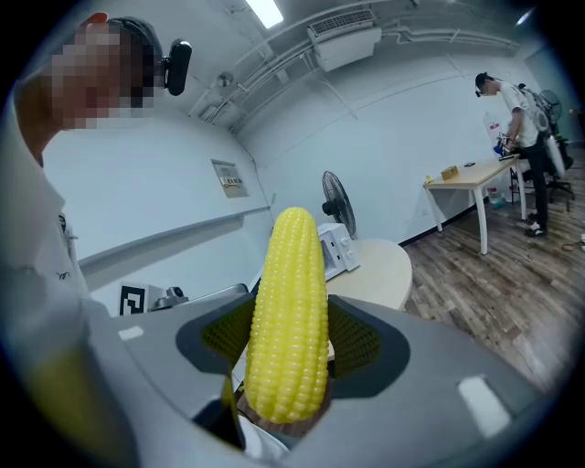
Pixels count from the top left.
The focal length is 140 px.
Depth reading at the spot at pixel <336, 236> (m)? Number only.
0.66
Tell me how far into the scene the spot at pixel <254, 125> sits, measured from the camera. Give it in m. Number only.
2.03
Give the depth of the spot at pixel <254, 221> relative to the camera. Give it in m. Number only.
1.81
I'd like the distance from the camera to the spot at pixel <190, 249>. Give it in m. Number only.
1.03
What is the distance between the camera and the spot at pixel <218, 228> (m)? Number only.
1.37
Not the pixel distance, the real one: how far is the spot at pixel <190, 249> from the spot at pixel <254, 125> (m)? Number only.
2.23
